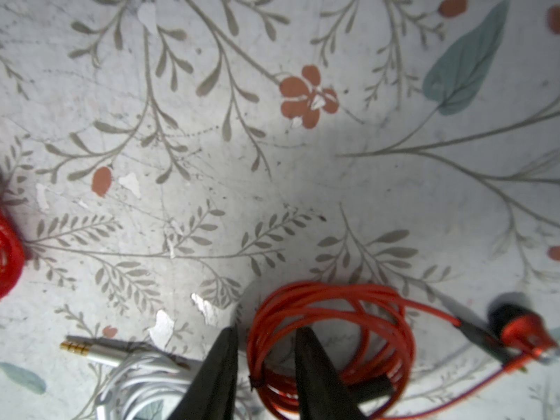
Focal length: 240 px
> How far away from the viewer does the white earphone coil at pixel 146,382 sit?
Its depth is about 9.7 cm.
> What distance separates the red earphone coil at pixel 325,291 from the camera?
Estimated at 8.9 cm.
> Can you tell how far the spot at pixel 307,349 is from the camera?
The camera is 8.4 cm from the spot at pixel 307,349.
